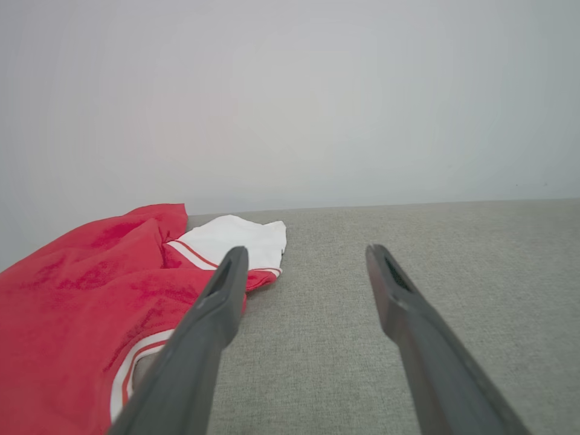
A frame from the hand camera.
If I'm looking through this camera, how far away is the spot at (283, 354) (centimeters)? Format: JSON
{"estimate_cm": 23.8}
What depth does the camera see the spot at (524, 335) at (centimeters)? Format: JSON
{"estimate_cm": 22.6}
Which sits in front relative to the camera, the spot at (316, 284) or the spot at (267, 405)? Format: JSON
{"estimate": "spot at (267, 405)"}
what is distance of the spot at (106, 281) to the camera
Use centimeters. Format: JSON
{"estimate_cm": 31.0}
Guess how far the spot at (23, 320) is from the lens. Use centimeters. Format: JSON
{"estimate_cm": 26.8}
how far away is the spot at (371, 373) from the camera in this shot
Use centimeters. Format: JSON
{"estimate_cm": 21.6}
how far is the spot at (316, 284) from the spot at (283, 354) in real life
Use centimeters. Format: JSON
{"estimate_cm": 8.2}
